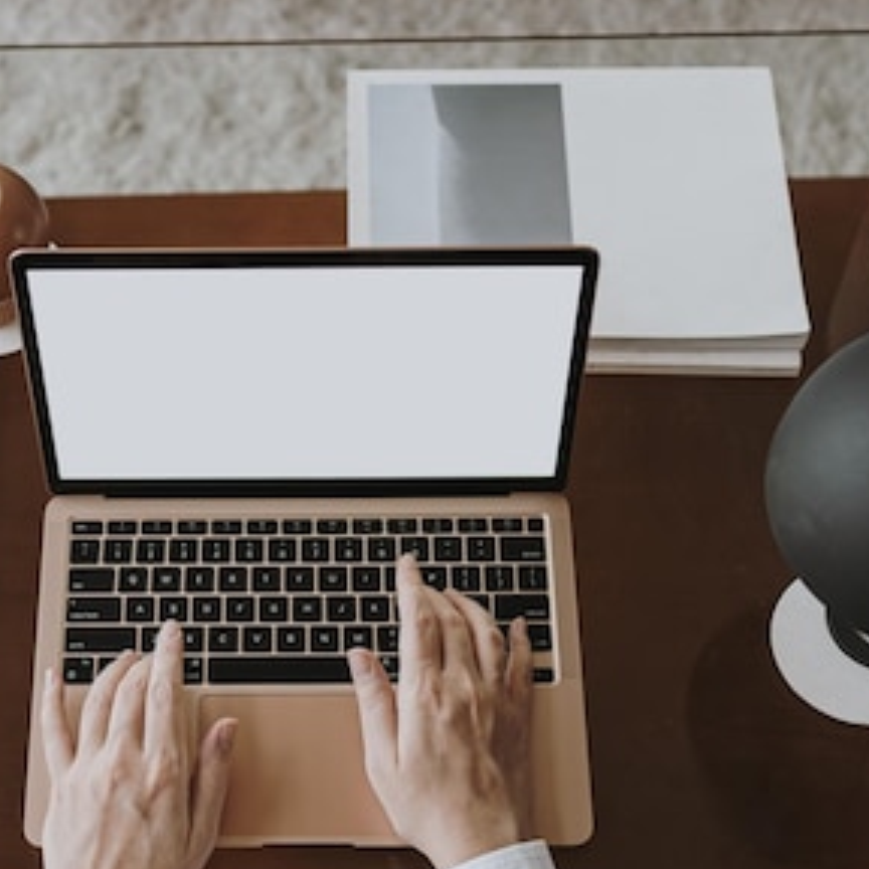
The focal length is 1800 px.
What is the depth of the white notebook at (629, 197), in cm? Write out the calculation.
Edge pixels: (346, 221), (793, 221)
Actual size ~ 29.4 cm
Apparent size = 793 - 346 = 447 px
Distance from the camera = focal length * actual size / apparent size = 1800 * 29.4 / 447 = 118.4 cm
